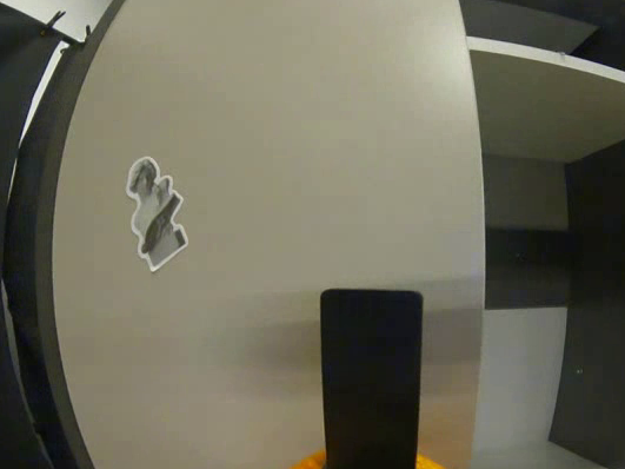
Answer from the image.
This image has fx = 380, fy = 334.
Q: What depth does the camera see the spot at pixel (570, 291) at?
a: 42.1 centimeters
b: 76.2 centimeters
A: a
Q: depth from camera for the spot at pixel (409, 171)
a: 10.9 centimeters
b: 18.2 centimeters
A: b
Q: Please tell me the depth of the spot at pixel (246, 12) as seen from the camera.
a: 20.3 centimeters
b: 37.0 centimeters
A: a
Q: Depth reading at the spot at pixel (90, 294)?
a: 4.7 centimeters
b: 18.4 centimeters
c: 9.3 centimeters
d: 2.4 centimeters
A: b
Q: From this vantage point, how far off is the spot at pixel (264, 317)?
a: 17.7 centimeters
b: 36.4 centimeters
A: a
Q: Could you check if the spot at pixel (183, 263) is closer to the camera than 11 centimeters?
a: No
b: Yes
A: a
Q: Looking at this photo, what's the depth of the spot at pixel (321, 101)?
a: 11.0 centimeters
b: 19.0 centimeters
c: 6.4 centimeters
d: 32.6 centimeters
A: b
